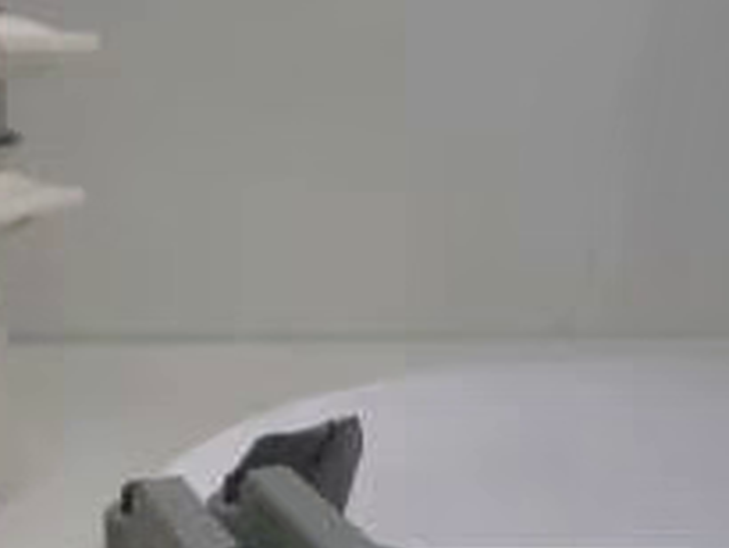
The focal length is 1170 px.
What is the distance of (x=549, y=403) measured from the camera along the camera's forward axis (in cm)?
56.9

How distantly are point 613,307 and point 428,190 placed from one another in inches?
5.66

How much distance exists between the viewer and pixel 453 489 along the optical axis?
490 millimetres

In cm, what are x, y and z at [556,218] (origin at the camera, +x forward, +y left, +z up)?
(74.9, -12.7, 3.6)

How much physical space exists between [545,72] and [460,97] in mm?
57

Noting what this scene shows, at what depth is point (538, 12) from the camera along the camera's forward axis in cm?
72.1

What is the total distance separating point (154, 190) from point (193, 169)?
0.029 meters

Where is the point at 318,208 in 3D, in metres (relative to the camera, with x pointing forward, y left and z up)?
(0.763, 0.027, 0.044)

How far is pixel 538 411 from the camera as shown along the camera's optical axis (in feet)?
1.842

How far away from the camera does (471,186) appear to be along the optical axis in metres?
0.750

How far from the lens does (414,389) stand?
0.556 m

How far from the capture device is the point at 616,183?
740 millimetres

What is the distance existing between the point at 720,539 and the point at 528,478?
0.312 feet

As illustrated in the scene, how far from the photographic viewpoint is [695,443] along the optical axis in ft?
1.728

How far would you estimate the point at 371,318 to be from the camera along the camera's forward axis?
0.773m

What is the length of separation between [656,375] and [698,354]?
8.6cm

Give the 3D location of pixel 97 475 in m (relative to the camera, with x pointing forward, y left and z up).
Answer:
(0.549, 0.115, -0.088)
